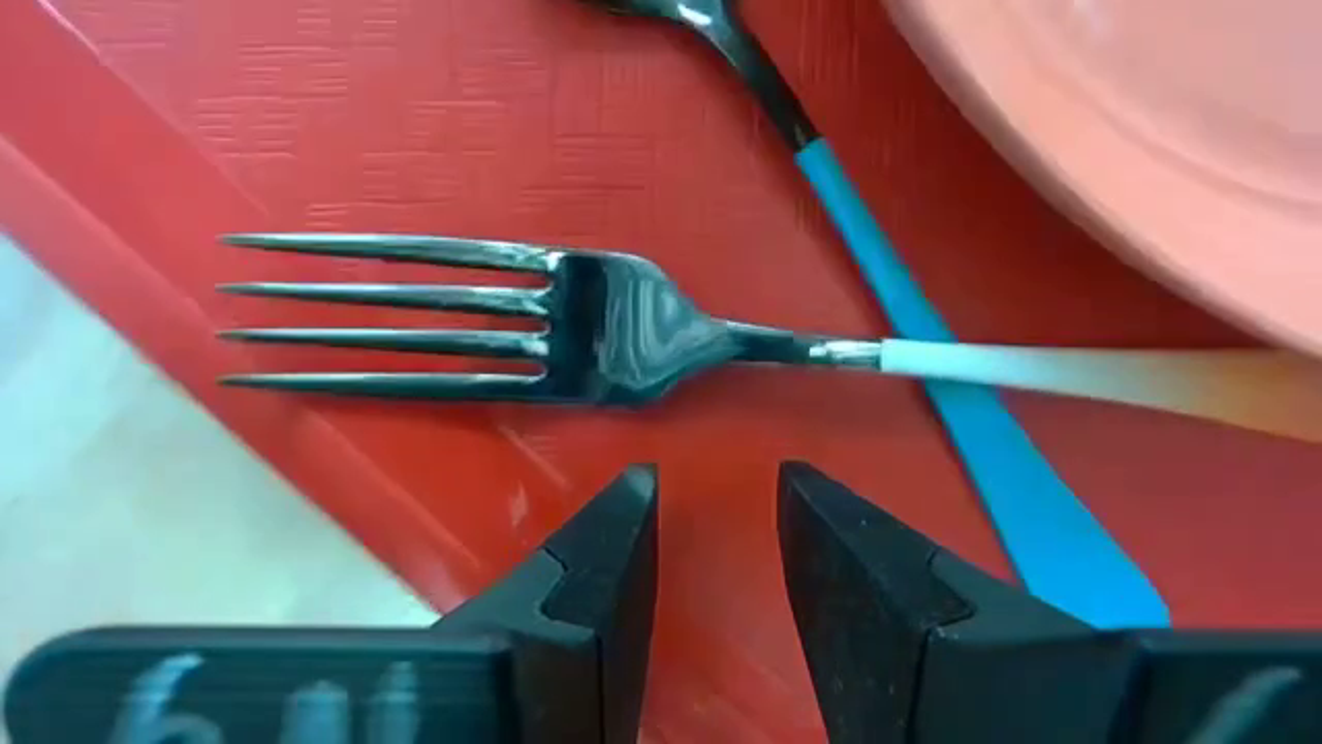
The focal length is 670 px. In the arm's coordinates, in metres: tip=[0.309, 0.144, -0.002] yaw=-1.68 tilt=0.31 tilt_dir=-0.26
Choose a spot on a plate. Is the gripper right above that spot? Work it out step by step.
Plate: at (1157, 125)
Going straight down, the gripper lands at: (719, 482)
Gap right in the picture ≈ 0.076 m
Gap up in the picture ≈ 0.063 m
Picture right, in the arm's axes = (cos(yaw), sin(yaw)) = (cos(-1.68), sin(-1.68)) = (-0.109, -0.994)
Picture up, in the arm's axes = (-sin(yaw), cos(yaw)) = (0.994, -0.109)
Move = gap right * picture right + gap up * picture up = 0.076 * (-0.109, -0.994) + 0.063 * (0.994, -0.109) = (0.054, -0.082) m
New position = tip + move = (0.309, 0.144) + (0.054, -0.082) = (0.363, 0.062) m
Length of the move = sqrt(0.054^2 + (-0.082)^2) = 0.098 m
Lined up (within 0.02 m)? 0.098 >= 0.02, so no
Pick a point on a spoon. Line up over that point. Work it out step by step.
Spoon: at (907, 311)
Going straight down, the gripper lands at: (719, 482)
Gap right in the picture ≈ 0.034 m
Gap up in the picture ≈ 0.030 m
Picture right, in the arm's axes = (cos(yaw), sin(yaw)) = (cos(-1.68), sin(-1.68)) = (-0.109, -0.994)
Picture up, in the arm's axes = (-sin(yaw), cos(yaw)) = (0.994, -0.109)
Move = gap right * picture right + gap up * picture up = 0.034 * (-0.109, -0.994) + 0.030 * (0.994, -0.109) = (0.026, -0.037) m
New position = tip + move = (0.309, 0.144) + (0.026, -0.037) = (0.335, 0.107) m
Length of the move = sqrt(0.026^2 + (-0.037)^2) = 0.045 m
Lined up already (within 0.02 m)? 0.045 >= 0.02, so no
